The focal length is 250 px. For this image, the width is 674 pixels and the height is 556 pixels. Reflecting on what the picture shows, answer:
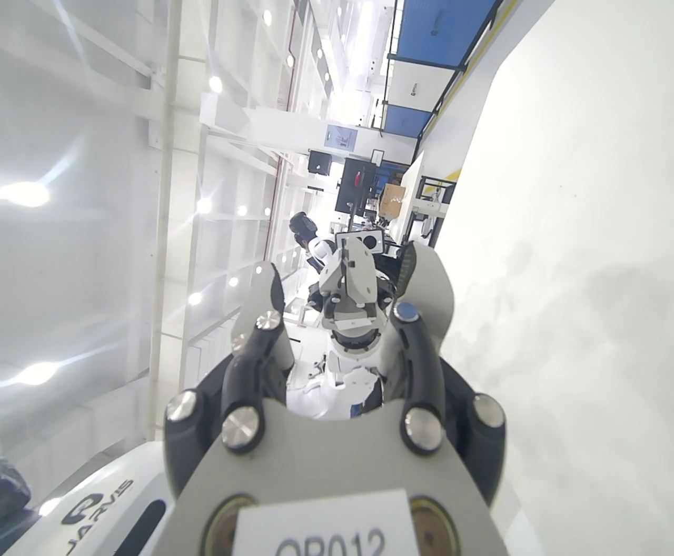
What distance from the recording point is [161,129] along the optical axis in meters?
3.911

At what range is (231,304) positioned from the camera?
5942mm

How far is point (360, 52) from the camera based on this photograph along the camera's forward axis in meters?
5.251

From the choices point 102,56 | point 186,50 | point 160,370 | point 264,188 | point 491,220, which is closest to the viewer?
point 491,220

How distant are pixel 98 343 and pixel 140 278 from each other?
1.164m

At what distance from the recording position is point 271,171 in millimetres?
6293

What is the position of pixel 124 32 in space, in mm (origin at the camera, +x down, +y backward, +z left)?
(-3273, -3255, 3073)

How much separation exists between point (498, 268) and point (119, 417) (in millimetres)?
6475

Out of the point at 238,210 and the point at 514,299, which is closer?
the point at 514,299

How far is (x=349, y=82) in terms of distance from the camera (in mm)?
5448

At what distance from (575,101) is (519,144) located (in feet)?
0.293

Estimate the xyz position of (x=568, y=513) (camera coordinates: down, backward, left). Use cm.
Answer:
(17.5, -16.4, -15.9)

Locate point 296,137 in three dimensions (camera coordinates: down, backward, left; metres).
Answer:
(-2.602, -4.763, 0.894)

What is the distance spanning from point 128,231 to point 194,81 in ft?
9.018

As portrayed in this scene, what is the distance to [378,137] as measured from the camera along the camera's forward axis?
15.938ft

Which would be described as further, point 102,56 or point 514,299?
point 102,56

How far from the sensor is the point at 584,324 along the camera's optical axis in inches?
7.59

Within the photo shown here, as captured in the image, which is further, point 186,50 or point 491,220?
point 186,50

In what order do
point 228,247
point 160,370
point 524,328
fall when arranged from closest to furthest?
point 524,328 < point 160,370 < point 228,247

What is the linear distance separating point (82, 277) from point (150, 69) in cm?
335.8

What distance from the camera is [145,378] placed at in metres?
4.624

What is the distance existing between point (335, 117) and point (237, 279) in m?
4.758

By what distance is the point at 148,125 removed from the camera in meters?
3.778
